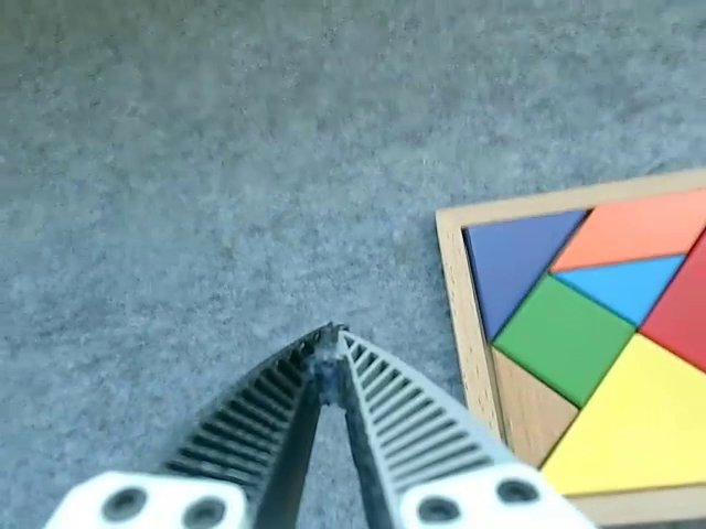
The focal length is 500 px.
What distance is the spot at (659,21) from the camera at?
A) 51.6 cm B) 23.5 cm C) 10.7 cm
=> B) 23.5 cm
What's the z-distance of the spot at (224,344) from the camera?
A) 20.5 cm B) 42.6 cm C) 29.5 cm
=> A) 20.5 cm
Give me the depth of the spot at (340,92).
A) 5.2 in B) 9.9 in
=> B) 9.9 in
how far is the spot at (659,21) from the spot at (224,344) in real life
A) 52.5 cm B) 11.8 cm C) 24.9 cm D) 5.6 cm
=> C) 24.9 cm
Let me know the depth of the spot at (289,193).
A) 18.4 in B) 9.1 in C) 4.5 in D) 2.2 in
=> B) 9.1 in
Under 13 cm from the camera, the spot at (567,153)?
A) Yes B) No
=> B) No
